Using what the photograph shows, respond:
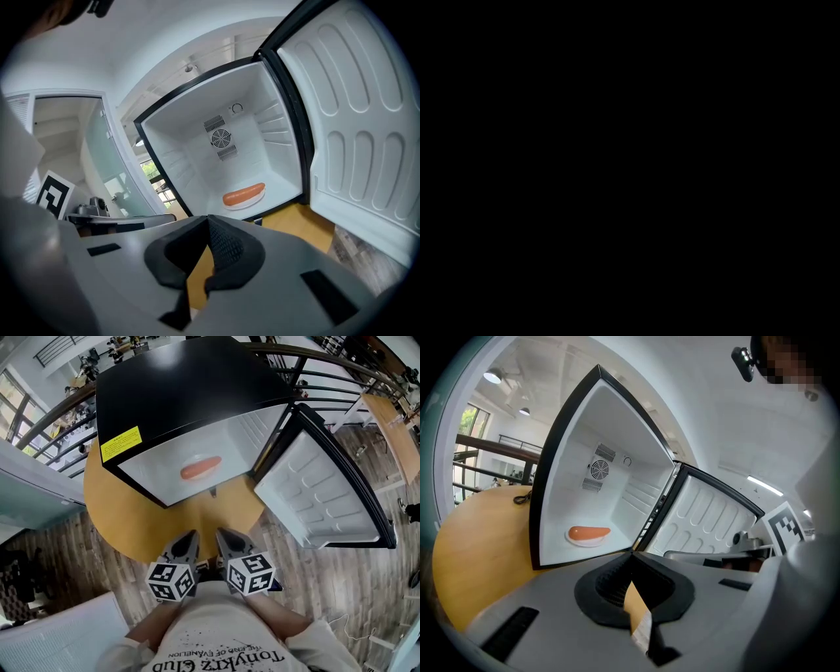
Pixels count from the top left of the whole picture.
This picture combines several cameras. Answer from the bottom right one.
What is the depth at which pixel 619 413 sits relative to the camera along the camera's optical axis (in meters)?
0.147

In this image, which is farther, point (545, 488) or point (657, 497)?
point (657, 497)

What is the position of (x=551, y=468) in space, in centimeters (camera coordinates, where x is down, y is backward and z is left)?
(-4.9, -11.1, 10.9)

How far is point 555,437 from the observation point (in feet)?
0.317

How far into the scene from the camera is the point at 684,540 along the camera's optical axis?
31.3cm

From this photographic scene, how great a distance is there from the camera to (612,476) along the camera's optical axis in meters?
0.397

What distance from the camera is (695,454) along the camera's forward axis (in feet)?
5.366

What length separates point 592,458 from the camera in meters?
0.309

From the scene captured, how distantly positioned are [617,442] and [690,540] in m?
0.428

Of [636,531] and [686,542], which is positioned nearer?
[686,542]

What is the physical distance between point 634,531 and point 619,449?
33.8 cm

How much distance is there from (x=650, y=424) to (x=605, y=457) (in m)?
0.212

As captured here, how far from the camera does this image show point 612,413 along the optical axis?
0.150m

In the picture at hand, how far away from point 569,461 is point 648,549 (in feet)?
1.298

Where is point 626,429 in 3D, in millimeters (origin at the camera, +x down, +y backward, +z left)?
(-173, -200, 8)

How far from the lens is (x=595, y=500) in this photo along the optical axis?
1.314ft

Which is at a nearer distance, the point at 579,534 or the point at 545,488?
the point at 545,488

